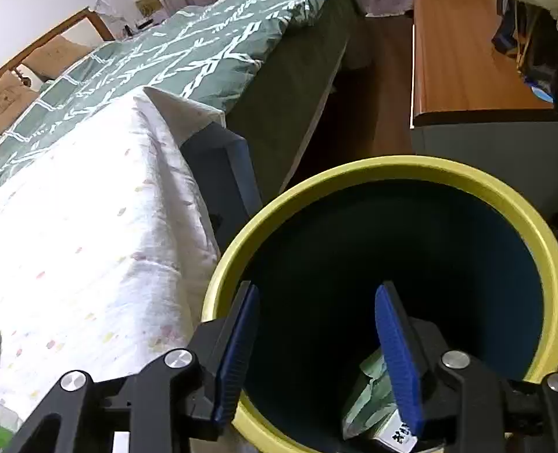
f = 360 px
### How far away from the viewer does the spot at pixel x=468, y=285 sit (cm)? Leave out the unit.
28.1

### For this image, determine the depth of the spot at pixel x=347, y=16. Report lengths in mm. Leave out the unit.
1670

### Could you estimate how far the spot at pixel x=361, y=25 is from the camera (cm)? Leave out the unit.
193.1

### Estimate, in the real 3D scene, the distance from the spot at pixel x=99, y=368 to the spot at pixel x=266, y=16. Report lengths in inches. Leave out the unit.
50.1

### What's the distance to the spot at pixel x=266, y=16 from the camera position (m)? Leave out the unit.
1.133

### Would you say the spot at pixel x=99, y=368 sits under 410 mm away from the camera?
yes

